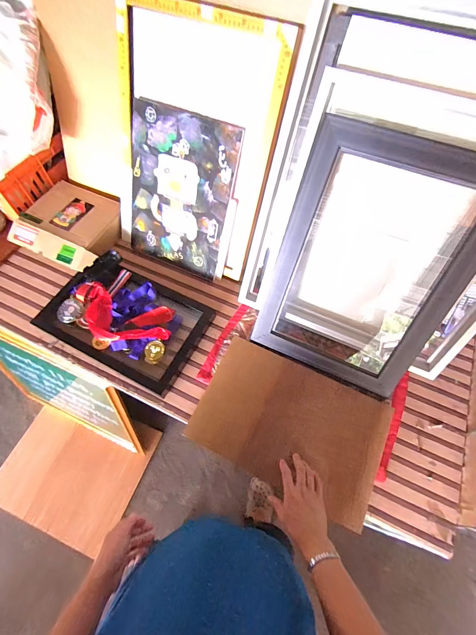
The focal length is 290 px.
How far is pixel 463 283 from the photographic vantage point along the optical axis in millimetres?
565

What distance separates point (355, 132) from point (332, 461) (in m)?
0.67

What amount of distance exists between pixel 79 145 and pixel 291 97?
71.2 cm

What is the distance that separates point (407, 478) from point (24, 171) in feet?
4.36

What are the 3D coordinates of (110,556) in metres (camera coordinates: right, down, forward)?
(-0.221, 0.413, 0.510)

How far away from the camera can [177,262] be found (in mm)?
912

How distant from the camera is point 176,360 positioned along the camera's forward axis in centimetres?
74.5

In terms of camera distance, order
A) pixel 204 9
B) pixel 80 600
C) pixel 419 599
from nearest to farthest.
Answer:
pixel 80 600 < pixel 204 9 < pixel 419 599

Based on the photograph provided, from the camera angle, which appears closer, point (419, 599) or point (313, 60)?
point (313, 60)

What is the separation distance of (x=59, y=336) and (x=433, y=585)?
5.284 ft

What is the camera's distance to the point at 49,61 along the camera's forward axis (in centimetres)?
81.9

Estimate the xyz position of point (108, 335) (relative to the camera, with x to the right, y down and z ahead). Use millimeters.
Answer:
(-336, 47, 764)

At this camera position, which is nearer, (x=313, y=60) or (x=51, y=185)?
(x=313, y=60)

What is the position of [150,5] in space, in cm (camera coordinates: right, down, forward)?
(-17.9, -64.1, 60.5)

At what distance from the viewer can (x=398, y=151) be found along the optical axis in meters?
0.54

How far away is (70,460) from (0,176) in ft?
3.78

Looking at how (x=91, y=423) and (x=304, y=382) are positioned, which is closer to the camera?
(x=304, y=382)

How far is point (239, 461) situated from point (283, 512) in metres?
0.14

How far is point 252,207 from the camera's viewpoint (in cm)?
75.3

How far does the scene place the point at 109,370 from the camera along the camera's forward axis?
77.3 cm

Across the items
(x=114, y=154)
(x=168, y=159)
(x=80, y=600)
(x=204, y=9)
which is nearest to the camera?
(x=80, y=600)

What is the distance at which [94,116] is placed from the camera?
884 mm

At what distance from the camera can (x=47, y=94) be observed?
84.9 centimetres
